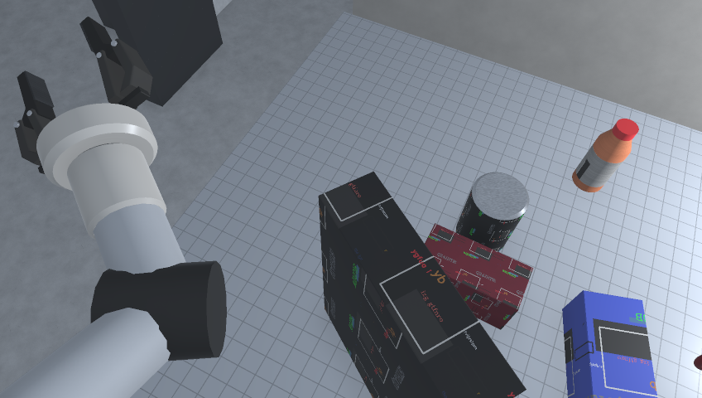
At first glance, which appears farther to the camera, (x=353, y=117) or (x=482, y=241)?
(x=353, y=117)

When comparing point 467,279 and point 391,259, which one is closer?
point 391,259

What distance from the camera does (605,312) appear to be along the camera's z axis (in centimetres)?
59.5

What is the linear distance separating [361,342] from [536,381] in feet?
0.83

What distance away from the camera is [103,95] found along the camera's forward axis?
207.3cm

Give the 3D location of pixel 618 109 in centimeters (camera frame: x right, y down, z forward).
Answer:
(47.5, -15.8, 86.9)

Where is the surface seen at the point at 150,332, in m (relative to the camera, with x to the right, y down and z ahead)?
(-0.116, 0.077, 0.284)

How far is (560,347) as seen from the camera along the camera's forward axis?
0.64 m

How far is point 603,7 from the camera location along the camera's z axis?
0.83m

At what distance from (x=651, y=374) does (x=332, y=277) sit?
1.247 feet

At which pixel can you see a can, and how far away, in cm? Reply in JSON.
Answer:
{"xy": [493, 210], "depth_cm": 62.0}

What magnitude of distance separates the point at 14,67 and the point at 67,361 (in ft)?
7.88

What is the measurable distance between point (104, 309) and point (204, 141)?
5.738 ft

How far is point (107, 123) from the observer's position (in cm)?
33.6

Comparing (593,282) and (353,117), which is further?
(353,117)

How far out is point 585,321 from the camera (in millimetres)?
589

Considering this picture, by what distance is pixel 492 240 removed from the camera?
66.4 cm

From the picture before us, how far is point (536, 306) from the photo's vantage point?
0.67m
